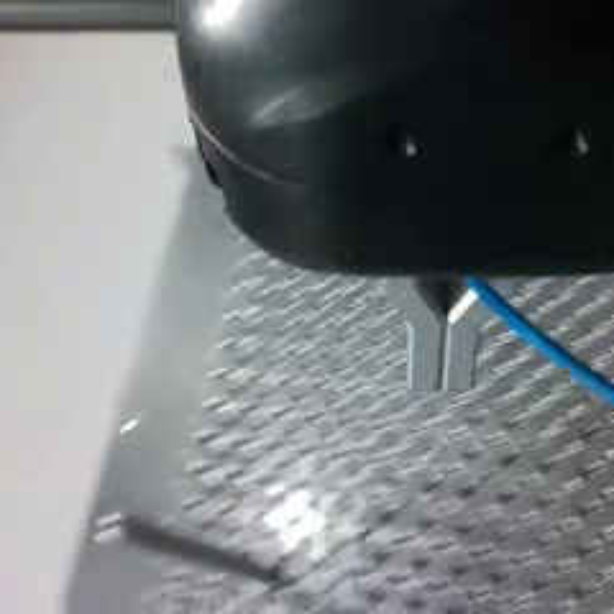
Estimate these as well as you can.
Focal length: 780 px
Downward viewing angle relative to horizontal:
59°
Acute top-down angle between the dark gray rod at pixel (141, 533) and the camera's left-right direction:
22°
